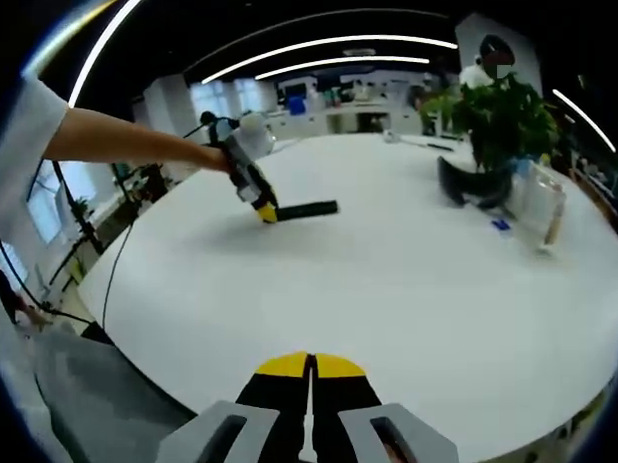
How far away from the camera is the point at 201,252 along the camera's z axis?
382 mm

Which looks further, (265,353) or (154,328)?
(154,328)

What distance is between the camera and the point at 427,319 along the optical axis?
0.198 meters

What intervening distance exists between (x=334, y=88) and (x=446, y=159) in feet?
11.937

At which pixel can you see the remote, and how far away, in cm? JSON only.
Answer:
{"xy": [304, 208], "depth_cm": 40.8}

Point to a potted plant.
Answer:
(499, 119)

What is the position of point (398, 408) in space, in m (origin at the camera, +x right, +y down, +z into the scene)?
(0.032, 0.062, 0.050)

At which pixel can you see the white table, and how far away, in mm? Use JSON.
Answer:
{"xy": [387, 283], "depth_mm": 251}

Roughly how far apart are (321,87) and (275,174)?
12.854 ft

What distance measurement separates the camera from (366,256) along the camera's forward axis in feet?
0.975

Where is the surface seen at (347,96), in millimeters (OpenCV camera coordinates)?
(646, -2324, 3050)

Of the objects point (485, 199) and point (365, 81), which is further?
point (365, 81)

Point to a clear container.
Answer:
[539, 208]

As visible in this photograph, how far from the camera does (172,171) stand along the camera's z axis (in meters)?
2.838

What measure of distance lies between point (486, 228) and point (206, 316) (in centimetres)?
49.2

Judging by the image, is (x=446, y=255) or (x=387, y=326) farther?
(x=446, y=255)

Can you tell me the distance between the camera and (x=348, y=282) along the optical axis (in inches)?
10.47

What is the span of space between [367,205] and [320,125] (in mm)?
2224

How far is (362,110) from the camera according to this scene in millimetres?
2169

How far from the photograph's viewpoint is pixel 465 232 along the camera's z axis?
0.296 m

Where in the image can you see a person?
[488,68]

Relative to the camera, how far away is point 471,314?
0.183 meters
